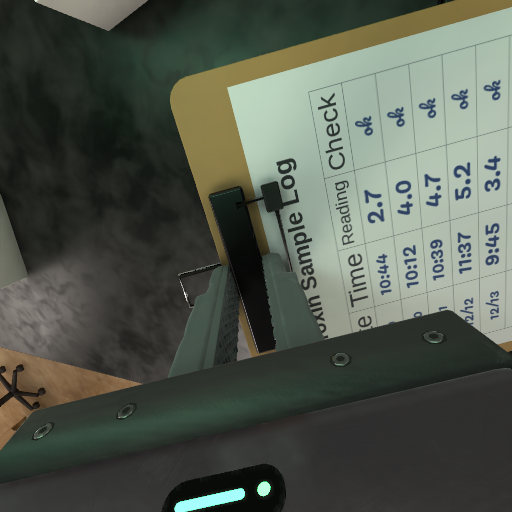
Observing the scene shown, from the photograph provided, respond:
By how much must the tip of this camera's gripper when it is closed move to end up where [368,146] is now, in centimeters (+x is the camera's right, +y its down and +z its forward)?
(6.7, -7.5, -1.9)

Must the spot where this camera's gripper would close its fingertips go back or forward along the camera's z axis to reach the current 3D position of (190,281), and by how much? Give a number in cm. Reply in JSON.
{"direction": "forward", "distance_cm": 18.8}

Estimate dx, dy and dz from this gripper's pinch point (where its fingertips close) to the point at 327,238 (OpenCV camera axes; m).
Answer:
(0.047, -0.024, -0.004)

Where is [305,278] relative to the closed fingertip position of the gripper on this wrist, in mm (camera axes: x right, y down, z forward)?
(35, 1, 3)

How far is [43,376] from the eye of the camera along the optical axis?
237.9cm

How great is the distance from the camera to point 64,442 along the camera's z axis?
2.52 inches

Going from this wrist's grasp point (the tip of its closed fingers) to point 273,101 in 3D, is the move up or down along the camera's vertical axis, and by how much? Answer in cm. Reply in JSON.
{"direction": "up", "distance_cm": 9.5}

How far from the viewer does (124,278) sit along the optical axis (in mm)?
406

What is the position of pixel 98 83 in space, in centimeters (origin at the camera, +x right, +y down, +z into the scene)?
(-16.6, -18.1, 30.9)

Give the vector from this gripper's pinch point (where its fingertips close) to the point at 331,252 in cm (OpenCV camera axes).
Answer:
(5.1, -1.5, -0.1)

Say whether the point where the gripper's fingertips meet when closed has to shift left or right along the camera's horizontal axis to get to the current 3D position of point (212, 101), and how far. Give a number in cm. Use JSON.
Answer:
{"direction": "left", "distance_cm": 1.9}

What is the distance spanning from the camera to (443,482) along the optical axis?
1.52 inches

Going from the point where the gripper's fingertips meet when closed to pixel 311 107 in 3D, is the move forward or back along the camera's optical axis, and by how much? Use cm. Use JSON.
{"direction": "back", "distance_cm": 2.8}

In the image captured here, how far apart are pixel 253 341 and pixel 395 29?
0.192 metres

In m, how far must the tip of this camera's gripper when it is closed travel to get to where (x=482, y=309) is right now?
0.165

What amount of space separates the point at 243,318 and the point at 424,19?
19.2 centimetres

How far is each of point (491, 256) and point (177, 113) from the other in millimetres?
213

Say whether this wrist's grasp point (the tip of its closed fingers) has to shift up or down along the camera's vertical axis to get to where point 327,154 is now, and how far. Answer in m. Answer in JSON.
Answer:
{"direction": "up", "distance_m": 0.070}

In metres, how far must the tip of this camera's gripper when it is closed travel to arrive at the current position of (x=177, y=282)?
0.219

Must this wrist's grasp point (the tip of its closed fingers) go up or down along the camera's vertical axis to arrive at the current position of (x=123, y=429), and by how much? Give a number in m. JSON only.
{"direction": "down", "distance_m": 0.024}
